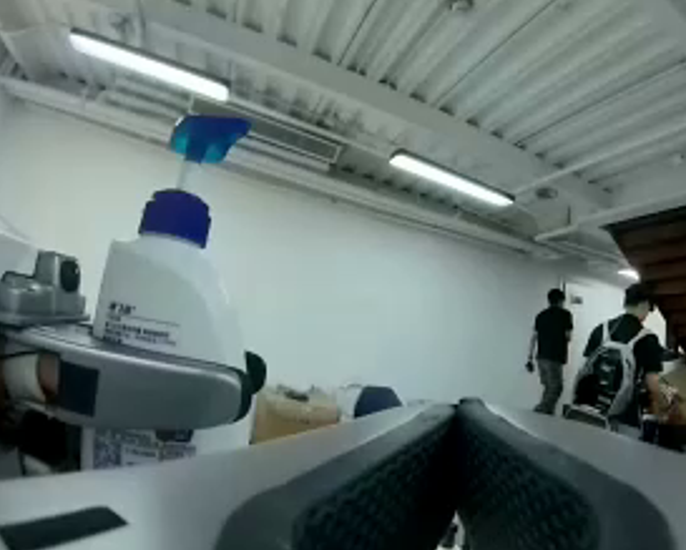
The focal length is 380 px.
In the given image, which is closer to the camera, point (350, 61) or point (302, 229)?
point (350, 61)

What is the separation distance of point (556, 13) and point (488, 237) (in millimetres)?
2844

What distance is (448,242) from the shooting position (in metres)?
4.304

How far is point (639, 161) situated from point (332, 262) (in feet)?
9.954

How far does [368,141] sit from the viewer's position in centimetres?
319.2

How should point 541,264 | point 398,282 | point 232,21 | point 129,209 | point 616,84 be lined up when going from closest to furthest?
point 616,84 < point 232,21 < point 129,209 < point 398,282 < point 541,264

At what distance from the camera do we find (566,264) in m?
4.813

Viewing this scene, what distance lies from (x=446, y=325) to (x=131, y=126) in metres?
3.658

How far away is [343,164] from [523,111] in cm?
210.3

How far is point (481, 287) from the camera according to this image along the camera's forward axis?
439.2 centimetres

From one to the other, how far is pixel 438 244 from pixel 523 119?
6.855 feet

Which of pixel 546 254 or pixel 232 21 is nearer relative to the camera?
pixel 232 21

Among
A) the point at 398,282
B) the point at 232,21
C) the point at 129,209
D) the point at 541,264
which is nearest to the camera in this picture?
the point at 232,21

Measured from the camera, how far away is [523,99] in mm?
2130

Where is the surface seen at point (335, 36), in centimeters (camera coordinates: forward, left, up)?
(207.0, 11.4, 142.3)

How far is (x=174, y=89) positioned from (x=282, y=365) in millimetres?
2644

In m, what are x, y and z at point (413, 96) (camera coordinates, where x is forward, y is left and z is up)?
(2.457, -0.449, 1.251)

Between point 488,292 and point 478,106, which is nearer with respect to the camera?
point 478,106

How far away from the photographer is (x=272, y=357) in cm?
371.2

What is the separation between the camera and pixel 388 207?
3.699 metres

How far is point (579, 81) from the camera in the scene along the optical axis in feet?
5.886

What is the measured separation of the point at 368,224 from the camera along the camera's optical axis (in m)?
4.036

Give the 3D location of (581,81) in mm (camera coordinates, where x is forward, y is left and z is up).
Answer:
(1776, -1390, 1162)
